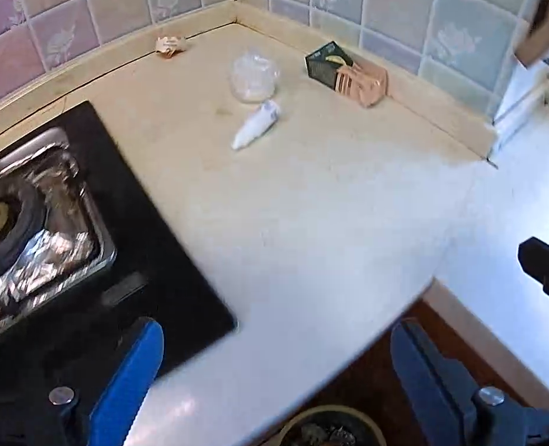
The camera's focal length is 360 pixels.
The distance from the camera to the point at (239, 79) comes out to 17.1 inches.
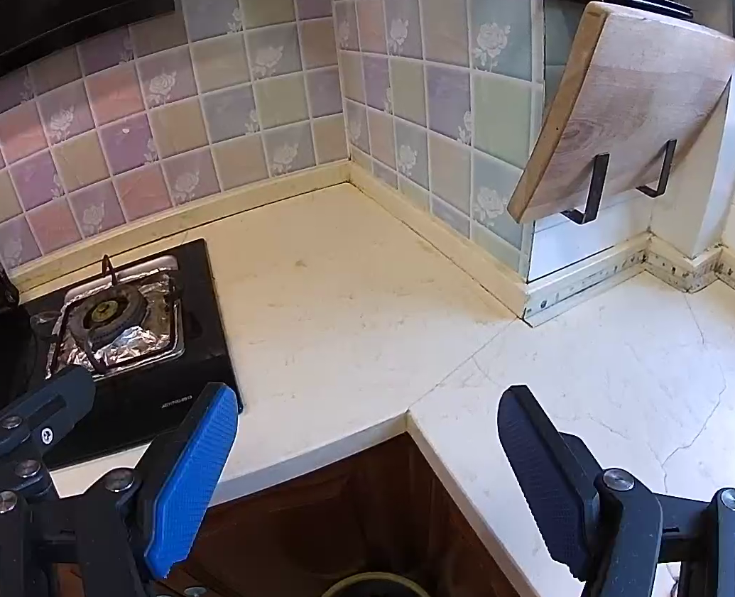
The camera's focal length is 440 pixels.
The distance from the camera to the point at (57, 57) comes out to 21.2 inches.
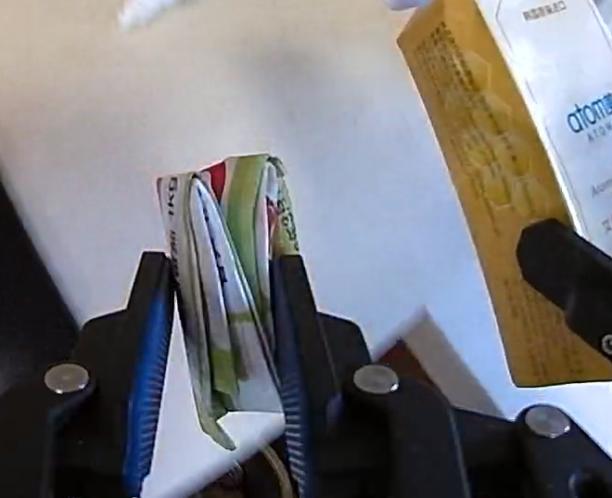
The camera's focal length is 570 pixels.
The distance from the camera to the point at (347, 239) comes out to 12.2 inches.
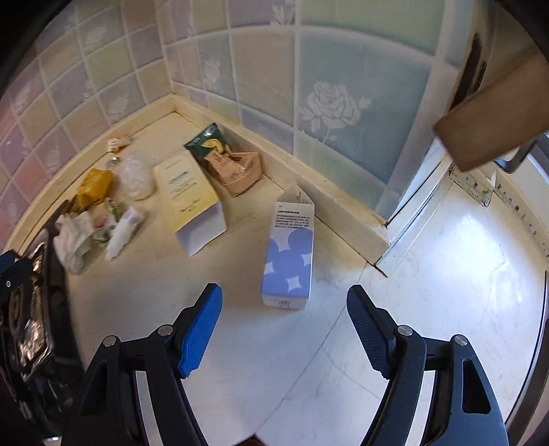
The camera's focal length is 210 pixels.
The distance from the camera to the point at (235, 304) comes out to 7.2 inches.
